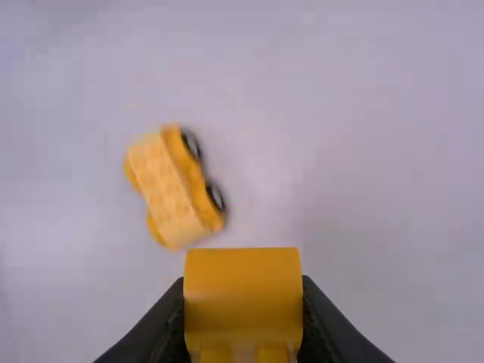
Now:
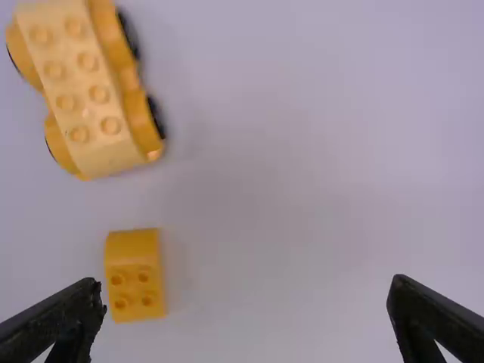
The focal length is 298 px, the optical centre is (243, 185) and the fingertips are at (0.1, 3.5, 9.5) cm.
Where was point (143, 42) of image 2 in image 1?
[205, 146]
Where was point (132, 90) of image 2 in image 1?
[196, 183]
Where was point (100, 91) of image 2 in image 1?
[173, 188]
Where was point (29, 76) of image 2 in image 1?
[134, 186]
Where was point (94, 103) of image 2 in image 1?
[170, 196]
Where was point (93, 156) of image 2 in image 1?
[173, 231]
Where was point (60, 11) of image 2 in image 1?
[148, 146]
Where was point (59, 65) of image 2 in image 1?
[149, 176]
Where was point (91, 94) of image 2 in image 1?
[169, 190]
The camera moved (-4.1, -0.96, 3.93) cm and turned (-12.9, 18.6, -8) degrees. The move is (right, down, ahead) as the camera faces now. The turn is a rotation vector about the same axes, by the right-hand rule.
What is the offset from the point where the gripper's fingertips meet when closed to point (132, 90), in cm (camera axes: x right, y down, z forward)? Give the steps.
Same point in image 1: (196, 183)
Lens distortion: small
With the camera's turn undone = (196, 183) rotated by (12.9, -18.6, 8) degrees = (90, 95)
Parallax in x = 90 - 132 = -42 px
Pixels from centre = 90 - 243 = -153 px
Depth = (focal length × move right - pixels from centre × move ahead) / parallax = (298 × (-4.1) - (-153) × 3.93) / (-42) = (-1221.8 - (-601.29)) / (-42) = -620.51 / (-42) = 14.8 cm
Right of the camera = (x - centre x) × depth / focal length = (132 - 243) × 14.8 / 298 = -5.5 cm
Down from the camera = (y - centre y) × depth / focal length = (90 - 185) × 14.8 / 298 = -4.7 cm
From the fingertips = (right, down, depth) - fingertips = (-5.5, -4.7, 14.8) - (0.1, 3.5, 9.5) = (-5.6, -8.2, 5.3) cm
Would closing now pinch that exact spot? no
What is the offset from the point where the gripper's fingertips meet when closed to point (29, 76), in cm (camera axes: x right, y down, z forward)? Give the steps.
Same point in image 1: (134, 186)
Lens distortion: small, but there's too little parallax to triangulate reliably
Depth ≈ 13.4 cm
Right of the camera ≈ -9.8 cm
Down from the camera ≈ -4.9 cm
From the fingertips = (right, down, depth) - fingertips = (-9.8, -4.9, 13.4) - (0.1, 3.5, 9.5) = (-9.9, -8.4, 3.9) cm
Would closing now pinch that exact spot? no
